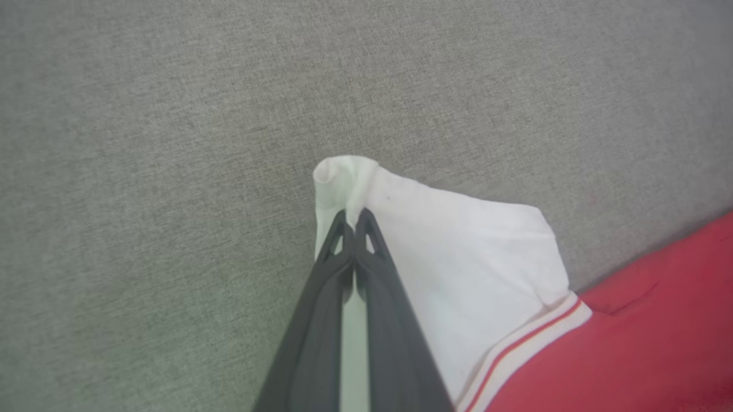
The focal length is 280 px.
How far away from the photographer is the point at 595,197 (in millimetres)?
172

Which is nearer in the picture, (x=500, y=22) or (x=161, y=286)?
(x=161, y=286)

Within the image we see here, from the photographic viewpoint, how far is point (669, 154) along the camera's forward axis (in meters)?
0.189

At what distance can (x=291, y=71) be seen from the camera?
15.0 centimetres

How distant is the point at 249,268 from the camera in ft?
0.433

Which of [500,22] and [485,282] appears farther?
[500,22]

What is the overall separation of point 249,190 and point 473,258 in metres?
0.120

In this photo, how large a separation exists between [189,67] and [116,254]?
9.7 centimetres

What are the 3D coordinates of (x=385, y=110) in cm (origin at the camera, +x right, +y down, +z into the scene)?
(1.1, -4.7, 15.5)

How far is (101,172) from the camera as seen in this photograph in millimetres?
128

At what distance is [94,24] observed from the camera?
140 mm

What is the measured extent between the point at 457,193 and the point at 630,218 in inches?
4.89

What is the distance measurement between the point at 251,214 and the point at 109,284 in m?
0.069

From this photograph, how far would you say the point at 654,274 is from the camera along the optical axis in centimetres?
17.0

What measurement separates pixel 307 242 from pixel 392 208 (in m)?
0.046

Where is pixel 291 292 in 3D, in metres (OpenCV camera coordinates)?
(-0.035, 0.047, 0.134)

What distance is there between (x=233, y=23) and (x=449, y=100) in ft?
0.416

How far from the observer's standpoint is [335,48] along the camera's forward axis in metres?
0.156

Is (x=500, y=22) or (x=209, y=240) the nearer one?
(x=209, y=240)

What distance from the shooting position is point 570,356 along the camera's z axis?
0.502 feet

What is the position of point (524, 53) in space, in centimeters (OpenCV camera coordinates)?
(10.3, -9.1, 17.7)

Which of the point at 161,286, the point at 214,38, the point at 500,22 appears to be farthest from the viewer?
the point at 500,22

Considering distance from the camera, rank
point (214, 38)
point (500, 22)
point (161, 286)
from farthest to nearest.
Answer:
point (500, 22) → point (214, 38) → point (161, 286)
